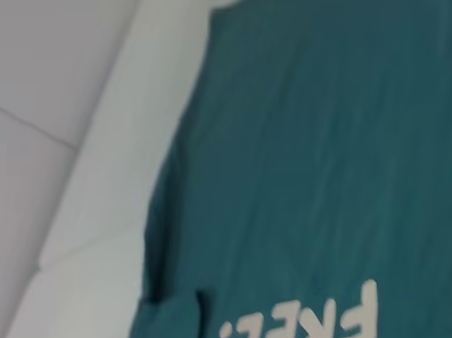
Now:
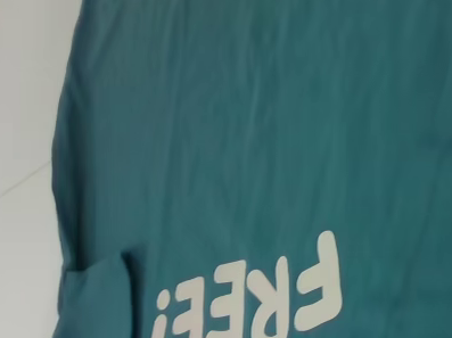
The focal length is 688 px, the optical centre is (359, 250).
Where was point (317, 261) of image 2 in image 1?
[359, 303]
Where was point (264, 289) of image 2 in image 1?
[312, 324]
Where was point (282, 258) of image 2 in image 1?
[331, 300]
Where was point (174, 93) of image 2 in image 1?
[260, 166]
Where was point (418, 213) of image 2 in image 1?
[444, 269]
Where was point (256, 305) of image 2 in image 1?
[304, 337]
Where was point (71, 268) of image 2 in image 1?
[147, 300]
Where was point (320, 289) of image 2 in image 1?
[359, 325]
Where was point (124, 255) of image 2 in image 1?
[198, 292]
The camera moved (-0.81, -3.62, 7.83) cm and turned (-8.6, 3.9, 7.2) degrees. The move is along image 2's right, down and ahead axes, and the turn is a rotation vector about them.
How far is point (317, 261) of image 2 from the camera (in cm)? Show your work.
Same point in image 1: (359, 303)
Lens distortion: small
Without the rotation = (359, 303) rotated by (8.6, -3.9, -7.2) degrees = (312, 202)
Shift in y = 202 − 261 = -59 px
Pixels from centre = 202 − 250 = -48 px
Depth = (focal length × move down − pixels from centre × move ahead) ÷ shift = (688 × (-3.62) − (-48) × 7.83) ÷ (-59) = (-2490.56 − (-375.84)) ÷ (-59) = -2114.72 ÷ (-59) = 35.8 cm
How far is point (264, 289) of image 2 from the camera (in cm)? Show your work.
Same point in image 1: (312, 324)
Lens distortion: small
Without the rotation = (312, 324) rotated by (8.6, -3.9, -7.2) degrees = (268, 229)
Shift in y = 229 − 289 = -60 px
Pixels from centre = 229 − 250 = -21 px
Depth = (focal length × move down − pixels from centre × move ahead) ÷ shift = (688 × (-3.62) − (-21) × 7.83) ÷ (-60) = (-2490.56 − (-164.43)) ÷ (-60) = -2326.13 ÷ (-60) = 38.8 cm
